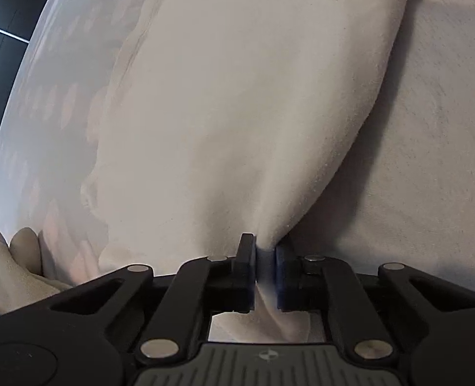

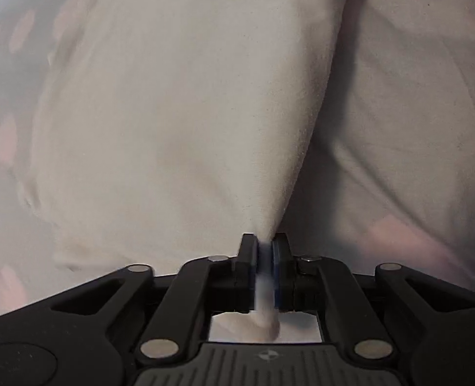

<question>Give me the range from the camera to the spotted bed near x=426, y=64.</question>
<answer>6.9 in</answer>
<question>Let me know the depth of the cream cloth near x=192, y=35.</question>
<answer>8.7 in</answer>
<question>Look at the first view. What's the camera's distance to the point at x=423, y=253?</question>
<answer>5.4 in</answer>
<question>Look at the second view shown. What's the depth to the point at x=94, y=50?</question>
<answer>11.7 in</answer>
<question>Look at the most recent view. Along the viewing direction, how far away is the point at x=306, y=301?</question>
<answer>3.9 in</answer>
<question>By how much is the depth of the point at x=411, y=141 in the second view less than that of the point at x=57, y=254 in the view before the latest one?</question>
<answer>10.0 in</answer>
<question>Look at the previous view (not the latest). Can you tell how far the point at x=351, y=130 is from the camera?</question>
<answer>6.2 in</answer>
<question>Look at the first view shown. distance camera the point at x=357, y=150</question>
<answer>6.6 in</answer>
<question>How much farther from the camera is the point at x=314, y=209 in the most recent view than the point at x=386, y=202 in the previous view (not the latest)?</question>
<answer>1.7 in</answer>
